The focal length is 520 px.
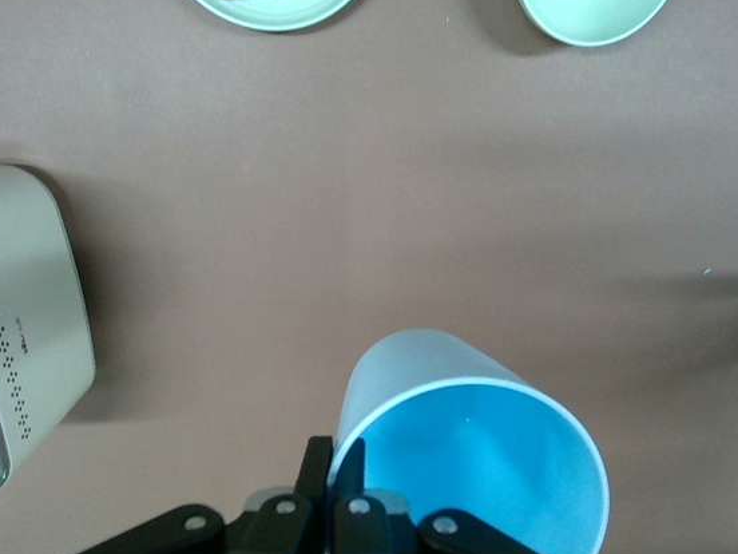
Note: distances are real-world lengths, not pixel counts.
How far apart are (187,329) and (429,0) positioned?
1.319ft

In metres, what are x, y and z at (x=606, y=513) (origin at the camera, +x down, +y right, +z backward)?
(0.063, 0.063, -0.136)

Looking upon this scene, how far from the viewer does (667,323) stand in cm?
57.5

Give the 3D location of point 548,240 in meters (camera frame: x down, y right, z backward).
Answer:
(-0.038, 0.187, -0.539)

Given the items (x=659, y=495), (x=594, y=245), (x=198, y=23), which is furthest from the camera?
(x=659, y=495)

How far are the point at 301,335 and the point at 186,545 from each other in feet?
1.515

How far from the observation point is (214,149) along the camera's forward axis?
496mm

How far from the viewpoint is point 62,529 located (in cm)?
63.3

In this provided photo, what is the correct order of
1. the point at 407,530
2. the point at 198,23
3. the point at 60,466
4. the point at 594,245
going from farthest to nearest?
1. the point at 60,466
2. the point at 594,245
3. the point at 198,23
4. the point at 407,530

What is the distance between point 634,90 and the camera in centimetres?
49.5

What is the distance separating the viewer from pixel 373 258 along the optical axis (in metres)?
0.538

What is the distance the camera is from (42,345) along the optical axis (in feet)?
1.457

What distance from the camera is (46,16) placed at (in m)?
0.455

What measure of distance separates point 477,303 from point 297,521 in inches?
18.39

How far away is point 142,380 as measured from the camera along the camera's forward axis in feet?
1.876

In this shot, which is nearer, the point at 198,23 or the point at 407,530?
the point at 407,530

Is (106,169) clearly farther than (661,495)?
No

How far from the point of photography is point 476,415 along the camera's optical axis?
8.27 inches

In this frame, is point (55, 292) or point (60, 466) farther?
point (60, 466)

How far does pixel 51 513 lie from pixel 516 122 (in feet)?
2.301

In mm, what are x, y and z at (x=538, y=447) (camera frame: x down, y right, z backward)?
(57, 56, -171)

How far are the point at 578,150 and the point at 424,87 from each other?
165 millimetres

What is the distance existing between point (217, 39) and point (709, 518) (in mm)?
814
